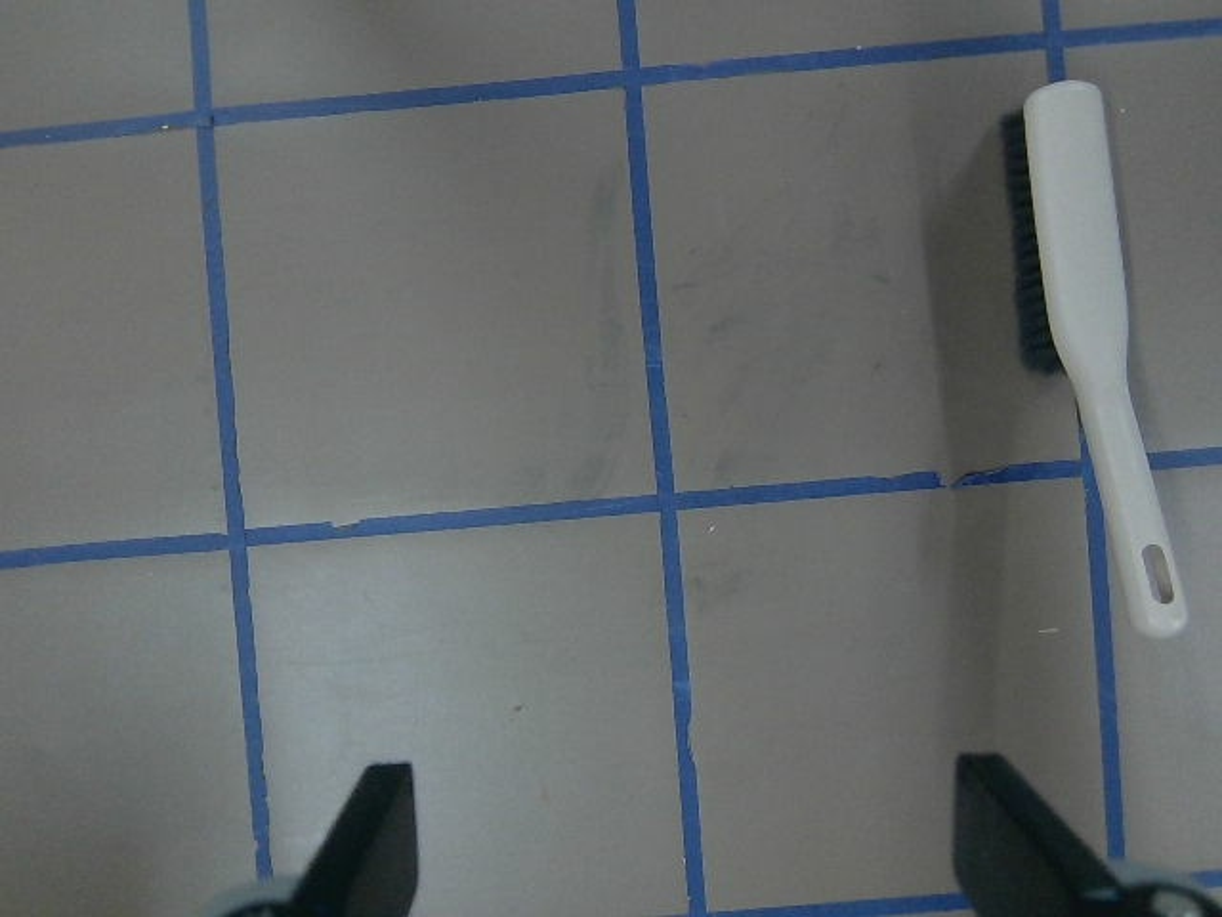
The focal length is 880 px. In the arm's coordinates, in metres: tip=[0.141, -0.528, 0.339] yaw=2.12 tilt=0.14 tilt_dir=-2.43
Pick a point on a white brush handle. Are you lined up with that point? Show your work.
White brush handle: at (1062, 113)
Where the gripper would land: (653, 589)
Error right in the image ≈ 0.212 m
Error up in the image ≈ 0.245 m
Image right, in the arm's axes = (cos(yaw), sin(yaw)) = (cos(2.12), sin(2.12)) = (-0.522, 0.853)
Image up, in the arm's axes = (-sin(yaw), cos(yaw)) = (-0.853, -0.522)
Move = error right × image right + error up × image up = 0.212 × (-0.522, 0.853) + 0.245 × (-0.853, -0.522) = (-0.320, 0.053) m
Target = tip + move = (0.141, -0.528) + (-0.320, 0.053) = (-0.179, -0.475) m
Distance to move = √((-0.320)² + 0.053²) = 0.324 m
Lined up (within 0.02 m)? 0.324 ≥ 0.02, so no
